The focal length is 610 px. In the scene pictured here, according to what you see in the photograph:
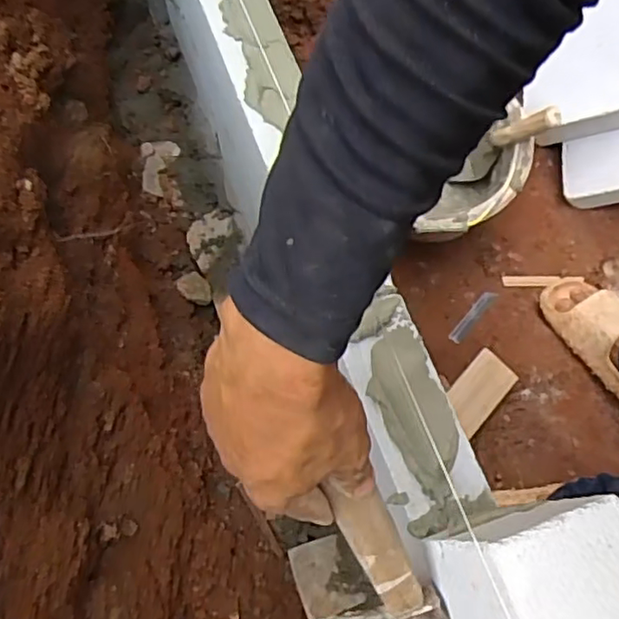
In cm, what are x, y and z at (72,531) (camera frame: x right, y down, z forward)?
(-21.0, 19.7, 54.2)

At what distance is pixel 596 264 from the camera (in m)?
1.14

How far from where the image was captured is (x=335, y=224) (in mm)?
244

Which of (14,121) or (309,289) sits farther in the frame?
(14,121)

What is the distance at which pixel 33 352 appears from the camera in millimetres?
519

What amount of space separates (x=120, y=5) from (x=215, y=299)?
588 millimetres

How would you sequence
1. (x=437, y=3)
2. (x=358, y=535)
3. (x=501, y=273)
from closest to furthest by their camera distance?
1. (x=437, y=3)
2. (x=358, y=535)
3. (x=501, y=273)

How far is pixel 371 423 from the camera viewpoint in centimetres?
53.4

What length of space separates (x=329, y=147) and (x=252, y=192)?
682mm

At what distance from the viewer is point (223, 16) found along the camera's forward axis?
0.69 metres

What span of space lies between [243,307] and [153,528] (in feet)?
1.71

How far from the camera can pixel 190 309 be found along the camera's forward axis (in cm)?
104.5

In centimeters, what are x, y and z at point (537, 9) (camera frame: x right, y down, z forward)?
(8.0, -10.5, 21.4)

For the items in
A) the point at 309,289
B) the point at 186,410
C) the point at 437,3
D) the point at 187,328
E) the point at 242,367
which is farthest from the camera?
the point at 187,328

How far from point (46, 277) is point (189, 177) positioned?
62.5cm

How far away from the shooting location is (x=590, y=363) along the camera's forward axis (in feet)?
3.52

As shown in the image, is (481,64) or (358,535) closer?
(481,64)

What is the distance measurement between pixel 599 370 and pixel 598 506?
839 millimetres

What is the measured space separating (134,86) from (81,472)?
82.6 centimetres

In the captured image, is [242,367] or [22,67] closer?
[242,367]

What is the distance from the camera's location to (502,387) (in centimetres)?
104.9

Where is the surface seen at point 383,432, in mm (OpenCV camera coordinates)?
(64, 106, 531)

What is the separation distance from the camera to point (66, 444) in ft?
1.90
